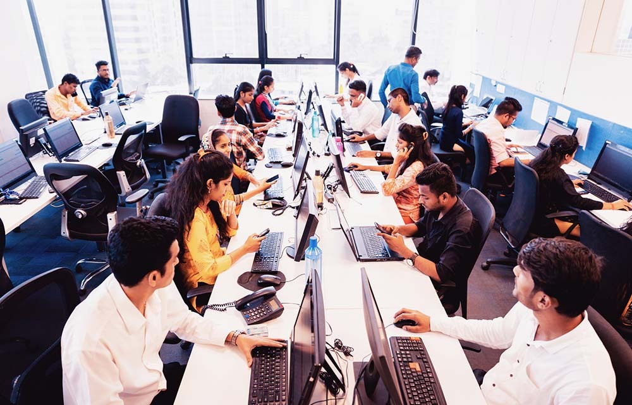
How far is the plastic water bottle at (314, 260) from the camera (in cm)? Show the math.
Endpoints: (314, 235), (322, 280)
Real size: about 24.0 cm
Size in pixels = sqrt((322 - 314)^2 + (280 - 235)^2) = 46 px
Focal length: about 400 px
Distance from the camera = focal length * real size / size in pixels = 400 * 24.0 / 46 = 208.7 cm
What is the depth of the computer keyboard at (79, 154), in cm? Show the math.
Endpoints: (66, 162), (94, 146)
Real size: about 31.7 cm
Size in pixels = sqrt((94 - 66)^2 + (162 - 146)^2) = 32 px
Distance from the camera = focal length * real size / size in pixels = 400 * 31.7 / 32 = 396.2 cm
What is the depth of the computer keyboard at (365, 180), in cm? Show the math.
Endpoints: (349, 171), (379, 192)
Real size: about 30.6 cm
Size in pixels = sqrt((379 - 349)^2 + (192 - 171)^2) = 37 px
Distance from the camera = focal length * real size / size in pixels = 400 * 30.6 / 37 = 330.8 cm
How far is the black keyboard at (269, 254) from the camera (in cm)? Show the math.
Endpoints: (272, 231), (263, 272)
Real size: about 23.8 cm
Size in pixels = sqrt((272 - 263)^2 + (272 - 231)^2) = 42 px
Distance from the camera = focal length * real size / size in pixels = 400 * 23.8 / 42 = 226.7 cm
